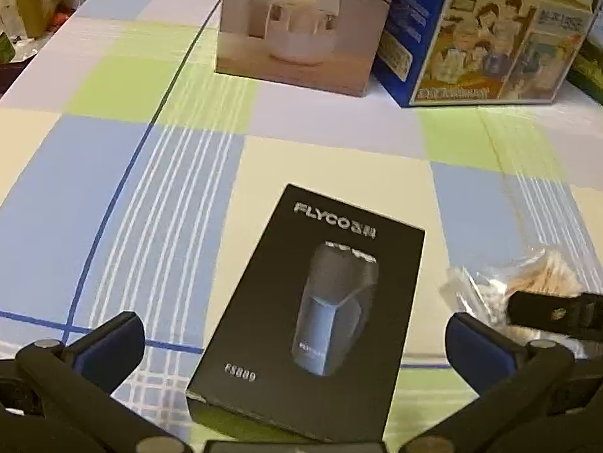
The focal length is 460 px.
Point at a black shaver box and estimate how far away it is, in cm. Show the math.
Pixel: (303, 355)
Edge pixels: (230, 300), (401, 356)
Size in pixels = √((401 - 230)² + (356 - 300)²) = 180 px
Actual size ≈ 7.8 cm
Depth = focal length · actual size / size in pixels = 460 · 7.8 / 180 = 19.9 cm
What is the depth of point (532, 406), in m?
0.07
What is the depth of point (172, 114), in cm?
34.3
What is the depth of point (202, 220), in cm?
27.8
